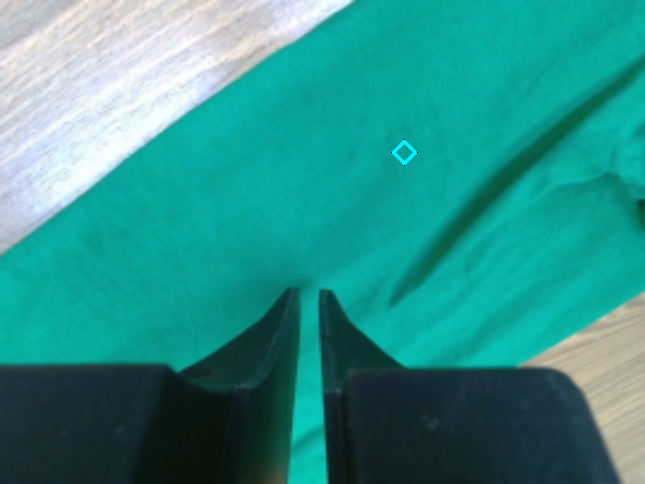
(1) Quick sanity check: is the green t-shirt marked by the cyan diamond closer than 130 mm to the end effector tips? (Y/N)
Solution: Y
